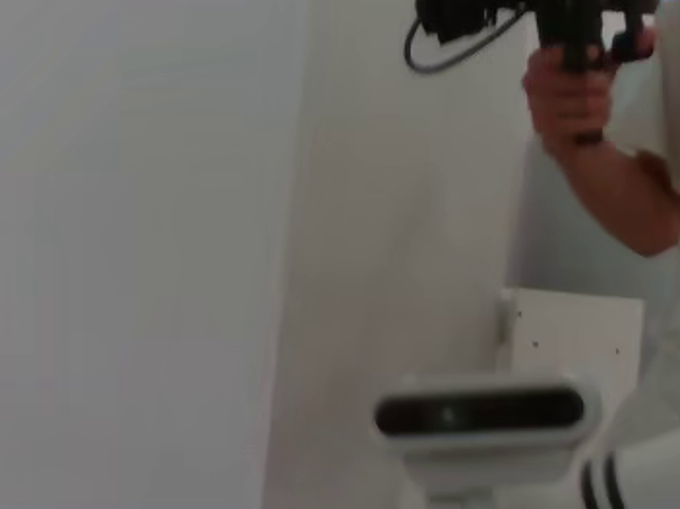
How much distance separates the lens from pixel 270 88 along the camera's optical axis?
0.806 m

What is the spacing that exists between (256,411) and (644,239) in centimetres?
52.1

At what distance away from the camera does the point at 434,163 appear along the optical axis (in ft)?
5.366

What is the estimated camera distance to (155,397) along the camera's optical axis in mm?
774

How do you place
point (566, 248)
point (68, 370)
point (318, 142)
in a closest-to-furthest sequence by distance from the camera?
point (68, 370)
point (318, 142)
point (566, 248)

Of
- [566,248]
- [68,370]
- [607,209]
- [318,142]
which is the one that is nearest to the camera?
[68,370]

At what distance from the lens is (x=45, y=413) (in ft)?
2.509

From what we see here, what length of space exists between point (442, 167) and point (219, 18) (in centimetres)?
86.3

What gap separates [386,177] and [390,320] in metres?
0.196

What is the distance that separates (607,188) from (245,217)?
44.2 cm

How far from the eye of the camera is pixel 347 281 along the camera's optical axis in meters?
1.579

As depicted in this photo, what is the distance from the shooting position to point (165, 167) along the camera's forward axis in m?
0.789

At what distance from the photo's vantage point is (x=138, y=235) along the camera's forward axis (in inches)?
30.79

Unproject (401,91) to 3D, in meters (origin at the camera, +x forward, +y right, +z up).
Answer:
(1.632, 0.084, 0.223)

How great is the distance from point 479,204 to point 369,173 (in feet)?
0.515

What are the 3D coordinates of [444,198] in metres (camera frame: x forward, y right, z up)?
(1.630, 0.142, 0.077)

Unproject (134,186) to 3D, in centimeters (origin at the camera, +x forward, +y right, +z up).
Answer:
(78.5, -13.8, 4.6)

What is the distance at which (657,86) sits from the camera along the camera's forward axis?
1.176 metres

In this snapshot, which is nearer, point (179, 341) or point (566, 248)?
point (179, 341)

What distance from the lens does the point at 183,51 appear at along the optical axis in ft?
2.622

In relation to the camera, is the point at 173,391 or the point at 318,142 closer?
the point at 173,391

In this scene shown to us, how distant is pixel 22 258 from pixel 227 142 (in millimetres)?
159

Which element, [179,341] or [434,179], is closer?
[179,341]
